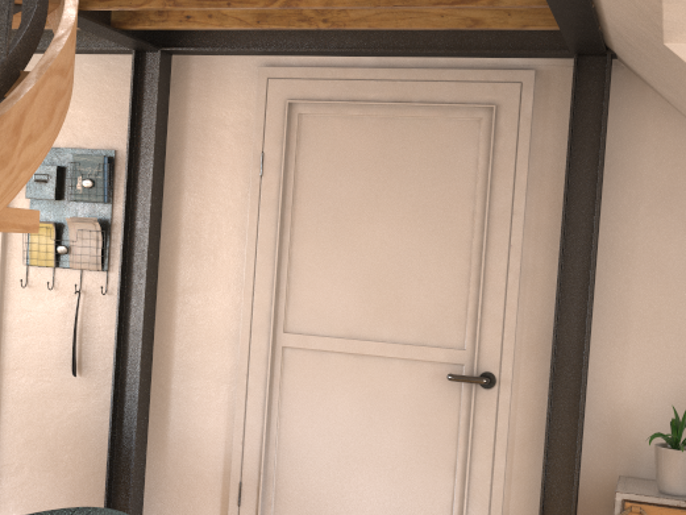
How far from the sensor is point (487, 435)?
489cm

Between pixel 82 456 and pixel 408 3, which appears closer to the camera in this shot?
pixel 408 3

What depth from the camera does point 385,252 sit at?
503cm

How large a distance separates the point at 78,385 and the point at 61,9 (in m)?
3.41

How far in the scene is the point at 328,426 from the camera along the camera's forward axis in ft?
16.7

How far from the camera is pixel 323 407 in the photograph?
5098mm

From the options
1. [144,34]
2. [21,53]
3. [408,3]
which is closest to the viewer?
[21,53]

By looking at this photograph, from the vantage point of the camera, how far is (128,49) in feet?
17.1

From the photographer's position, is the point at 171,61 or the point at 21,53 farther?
the point at 171,61

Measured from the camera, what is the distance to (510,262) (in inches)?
192

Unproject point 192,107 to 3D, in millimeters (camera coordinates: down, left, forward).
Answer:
(-683, 683, 5279)

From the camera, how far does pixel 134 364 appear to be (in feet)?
17.2

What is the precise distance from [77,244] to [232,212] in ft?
2.55

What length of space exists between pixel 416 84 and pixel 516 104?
426 millimetres

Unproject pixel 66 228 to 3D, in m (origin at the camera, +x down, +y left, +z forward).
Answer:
(-0.14, 1.31, 5.44)

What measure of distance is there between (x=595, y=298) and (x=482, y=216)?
1.84ft

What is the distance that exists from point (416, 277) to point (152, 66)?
1.53 meters

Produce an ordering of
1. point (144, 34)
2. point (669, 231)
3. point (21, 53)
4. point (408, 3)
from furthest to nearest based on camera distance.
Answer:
point (144, 34)
point (669, 231)
point (408, 3)
point (21, 53)

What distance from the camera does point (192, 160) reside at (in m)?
5.28

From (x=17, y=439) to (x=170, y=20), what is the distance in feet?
7.14

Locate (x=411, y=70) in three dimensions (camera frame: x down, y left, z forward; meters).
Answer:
(-0.79, -0.28, 4.99)

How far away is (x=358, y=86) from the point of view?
505 cm

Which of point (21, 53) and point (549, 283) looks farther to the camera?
point (549, 283)
